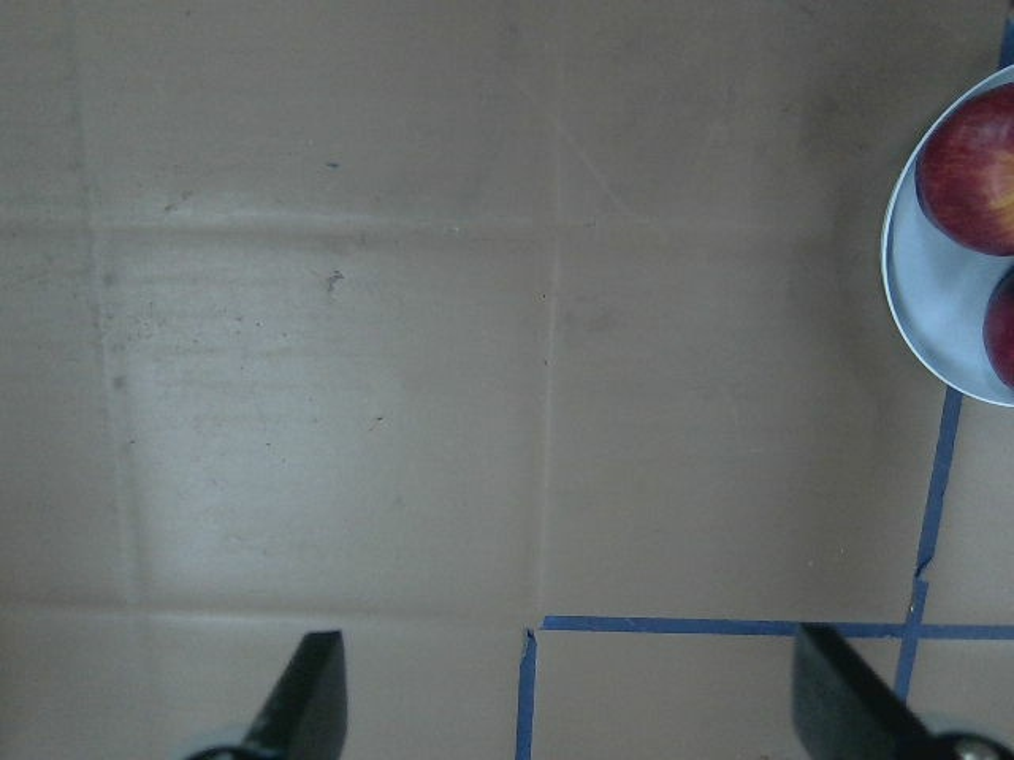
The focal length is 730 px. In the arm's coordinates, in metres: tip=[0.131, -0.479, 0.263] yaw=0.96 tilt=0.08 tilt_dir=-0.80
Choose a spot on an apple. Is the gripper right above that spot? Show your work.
Apple: at (967, 159)
Where the gripper would land: (539, 401)
Offset right in the image ≈ 0.195 m
Offset up in the image ≈ 0.123 m
Image right, in the arm's axes = (cos(yaw), sin(yaw)) = (cos(0.96), sin(0.96)) = (0.574, 0.819)
Image up, in the arm's axes = (-sin(yaw), cos(yaw)) = (-0.819, 0.574)
Move = offset right × image right + offset up × image up = 0.195 × (0.574, 0.819) + 0.123 × (-0.819, 0.574) = (0.011, 0.230) m
Goal = tip + move = (0.131, -0.479) + (0.011, 0.230) = (0.142, -0.249) m
Distance to move = √(0.011² + 0.230²) = 0.230 m
Lined up (within 0.02 m)? 0.230 ≥ 0.02, so no
